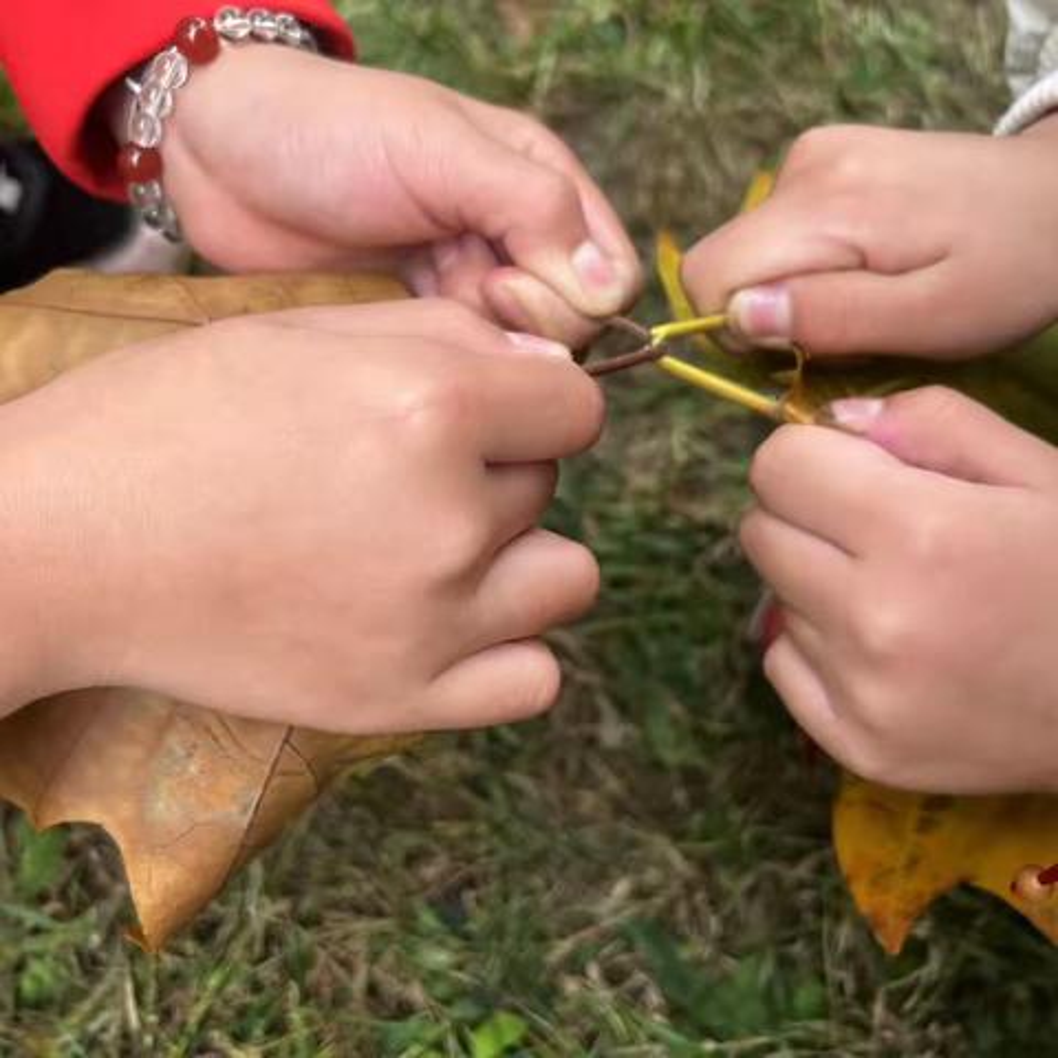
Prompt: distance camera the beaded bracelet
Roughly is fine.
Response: It's 46 centimeters away.

